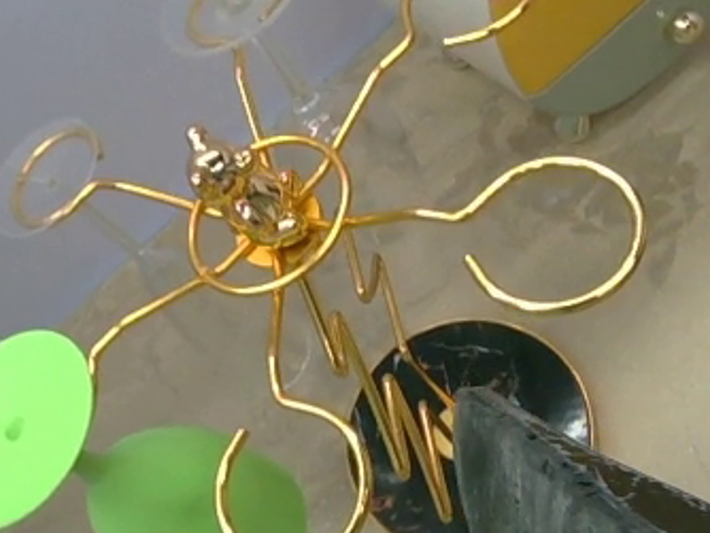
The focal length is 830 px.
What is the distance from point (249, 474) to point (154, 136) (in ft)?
1.323

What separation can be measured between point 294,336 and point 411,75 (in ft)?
0.804

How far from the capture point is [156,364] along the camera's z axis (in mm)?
666

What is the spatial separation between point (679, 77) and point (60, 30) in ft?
1.463

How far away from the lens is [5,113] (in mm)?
605

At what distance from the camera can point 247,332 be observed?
647 millimetres

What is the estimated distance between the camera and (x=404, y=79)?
70.6cm

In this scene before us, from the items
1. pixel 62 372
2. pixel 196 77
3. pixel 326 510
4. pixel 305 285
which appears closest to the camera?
pixel 62 372

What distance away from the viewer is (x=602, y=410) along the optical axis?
520 millimetres

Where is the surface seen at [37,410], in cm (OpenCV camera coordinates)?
(-11.4, 5.2, 28.4)

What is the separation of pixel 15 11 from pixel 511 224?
385 millimetres

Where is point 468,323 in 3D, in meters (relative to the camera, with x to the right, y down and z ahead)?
(0.073, 0.038, 0.556)

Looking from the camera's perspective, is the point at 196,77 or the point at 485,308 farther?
the point at 196,77

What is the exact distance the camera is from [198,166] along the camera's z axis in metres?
0.265

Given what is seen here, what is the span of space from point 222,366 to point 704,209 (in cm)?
35.5

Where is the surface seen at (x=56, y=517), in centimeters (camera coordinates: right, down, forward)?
(-23.7, 20.0, 63.2)

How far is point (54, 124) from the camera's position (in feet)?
2.076

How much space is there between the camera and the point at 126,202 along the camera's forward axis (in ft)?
2.339

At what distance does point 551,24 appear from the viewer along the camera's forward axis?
19.47 inches

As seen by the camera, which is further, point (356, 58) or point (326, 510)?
point (356, 58)

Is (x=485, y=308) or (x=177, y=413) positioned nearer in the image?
(x=485, y=308)

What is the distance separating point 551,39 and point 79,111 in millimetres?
362

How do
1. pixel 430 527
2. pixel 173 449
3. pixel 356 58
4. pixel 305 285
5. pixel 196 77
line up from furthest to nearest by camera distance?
1. pixel 356 58
2. pixel 196 77
3. pixel 430 527
4. pixel 173 449
5. pixel 305 285
